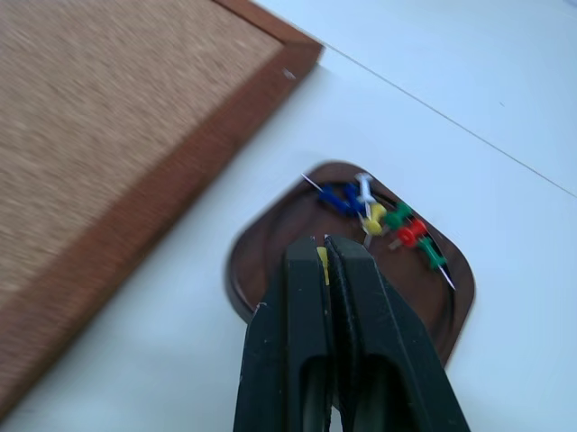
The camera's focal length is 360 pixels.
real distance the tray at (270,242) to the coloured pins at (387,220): 0.057 m
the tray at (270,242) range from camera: 0.138 m
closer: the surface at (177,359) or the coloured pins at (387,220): The surface at (177,359)
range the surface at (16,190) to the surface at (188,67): 0.096 m
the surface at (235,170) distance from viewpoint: 0.154 m
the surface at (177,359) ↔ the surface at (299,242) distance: 0.057 m
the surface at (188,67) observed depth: 0.174 m
